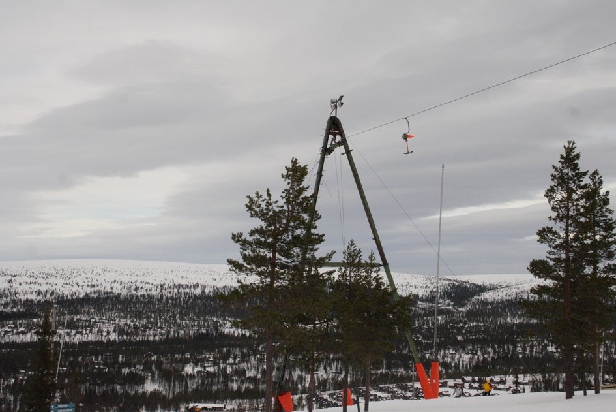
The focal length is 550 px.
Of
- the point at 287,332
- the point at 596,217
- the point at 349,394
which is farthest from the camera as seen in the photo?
the point at 349,394

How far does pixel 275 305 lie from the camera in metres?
29.1

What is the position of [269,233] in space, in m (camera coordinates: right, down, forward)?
(-2.11, 1.51, 30.00)

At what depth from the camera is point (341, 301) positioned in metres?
37.6

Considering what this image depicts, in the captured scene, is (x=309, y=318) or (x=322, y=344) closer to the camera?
(x=309, y=318)

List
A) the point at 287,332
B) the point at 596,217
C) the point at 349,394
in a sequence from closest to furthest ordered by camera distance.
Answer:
1. the point at 287,332
2. the point at 596,217
3. the point at 349,394

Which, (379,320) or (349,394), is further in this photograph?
(349,394)

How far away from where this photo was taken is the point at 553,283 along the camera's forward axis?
33571 mm

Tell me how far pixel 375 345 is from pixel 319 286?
395 inches

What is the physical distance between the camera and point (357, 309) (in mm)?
37596

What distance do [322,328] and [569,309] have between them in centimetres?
1517

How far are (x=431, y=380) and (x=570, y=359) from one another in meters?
8.28

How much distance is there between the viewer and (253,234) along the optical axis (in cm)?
2991

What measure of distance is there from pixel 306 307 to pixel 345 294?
11348 millimetres

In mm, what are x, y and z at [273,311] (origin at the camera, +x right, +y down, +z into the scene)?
(-1802, 5483, 28534)

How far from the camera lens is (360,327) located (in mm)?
37673

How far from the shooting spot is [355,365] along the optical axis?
42.9 metres

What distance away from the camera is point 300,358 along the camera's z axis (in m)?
36.1

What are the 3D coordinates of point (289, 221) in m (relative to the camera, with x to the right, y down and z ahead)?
(-1.04, 0.84, 30.23)

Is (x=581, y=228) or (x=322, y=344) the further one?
(x=322, y=344)

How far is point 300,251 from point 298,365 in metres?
9.84

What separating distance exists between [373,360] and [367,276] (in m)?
6.54

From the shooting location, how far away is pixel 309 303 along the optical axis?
2892 centimetres
